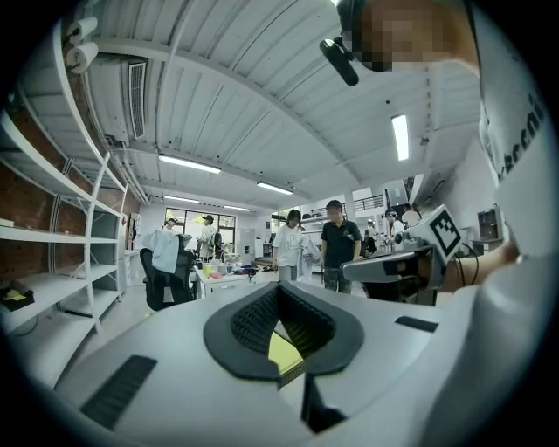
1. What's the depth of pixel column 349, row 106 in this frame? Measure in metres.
1.39 m
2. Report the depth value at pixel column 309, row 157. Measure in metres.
2.67 m
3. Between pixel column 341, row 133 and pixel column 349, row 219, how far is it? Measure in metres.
2.59 m
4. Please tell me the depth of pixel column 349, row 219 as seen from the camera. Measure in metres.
3.72 m
